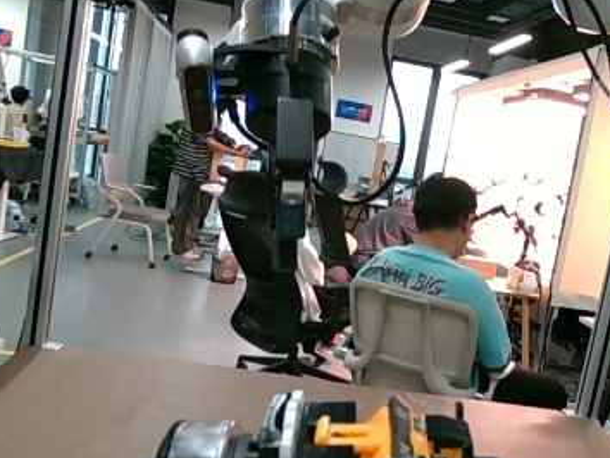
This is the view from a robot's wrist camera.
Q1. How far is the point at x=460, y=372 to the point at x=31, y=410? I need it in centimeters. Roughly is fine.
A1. About 149 cm, straight-line.

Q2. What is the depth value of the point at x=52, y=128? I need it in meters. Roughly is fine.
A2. That's 1.39 m.

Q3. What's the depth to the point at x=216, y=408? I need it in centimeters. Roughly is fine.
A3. About 125 cm from the camera.

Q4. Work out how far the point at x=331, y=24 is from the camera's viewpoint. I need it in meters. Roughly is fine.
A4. The point at x=331, y=24 sits about 0.58 m away.

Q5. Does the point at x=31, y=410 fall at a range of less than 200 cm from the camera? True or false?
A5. True

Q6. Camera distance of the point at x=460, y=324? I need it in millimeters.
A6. It's roughly 2226 mm from the lens.

